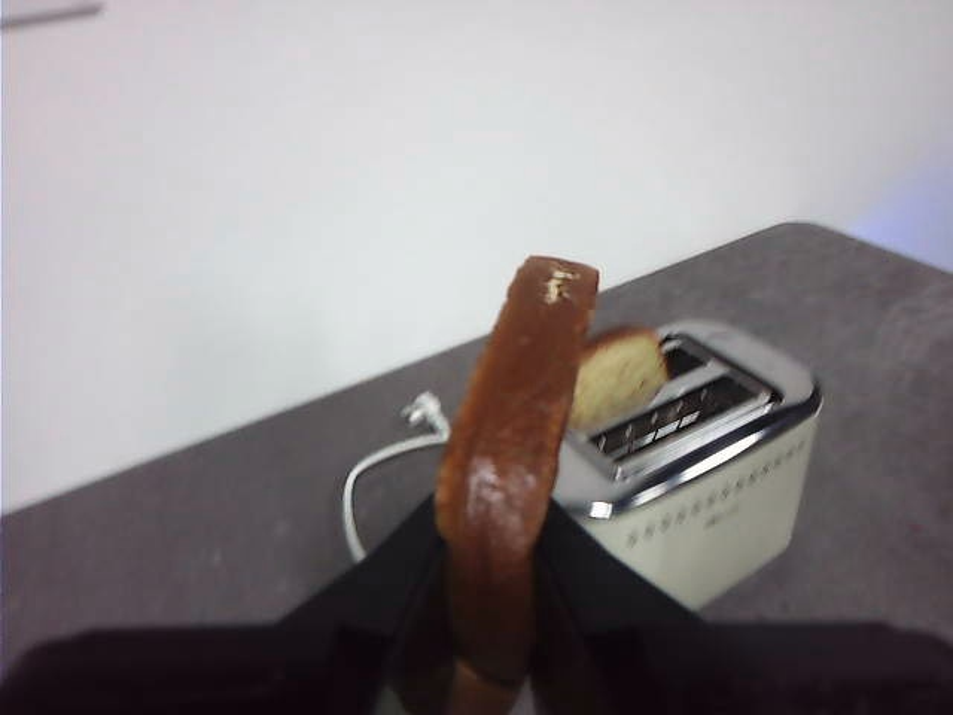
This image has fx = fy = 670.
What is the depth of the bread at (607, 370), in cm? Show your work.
Real size ≈ 6.2 cm
Edges: (593, 340), (627, 411)
Apparent size = sqrt((627 - 593)^2 + (411 - 340)^2) = 79 px
Depth = focal length * real size / apparent size = 670 * 6.2 / 79 = 52.6 cm
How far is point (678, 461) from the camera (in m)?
0.458
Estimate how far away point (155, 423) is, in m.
0.786
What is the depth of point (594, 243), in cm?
99.9
